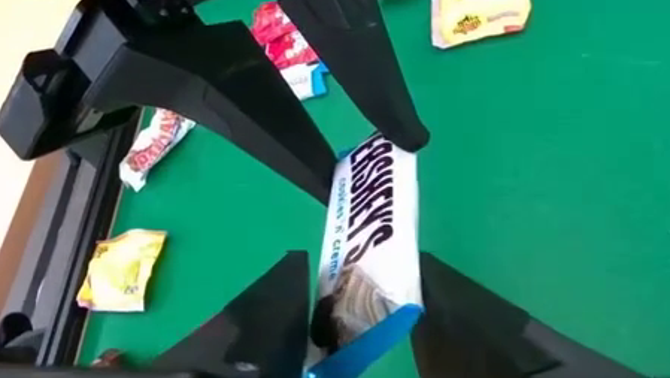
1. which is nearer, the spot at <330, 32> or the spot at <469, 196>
The spot at <330, 32> is closest.
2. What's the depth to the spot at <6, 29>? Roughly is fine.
Somewhere near 87 cm.
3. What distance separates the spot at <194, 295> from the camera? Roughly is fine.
36 cm from the camera.
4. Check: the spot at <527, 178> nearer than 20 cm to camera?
no
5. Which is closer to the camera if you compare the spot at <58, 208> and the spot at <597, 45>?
the spot at <597, 45>
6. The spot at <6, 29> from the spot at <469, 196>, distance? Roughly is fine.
Estimated: 94 cm.
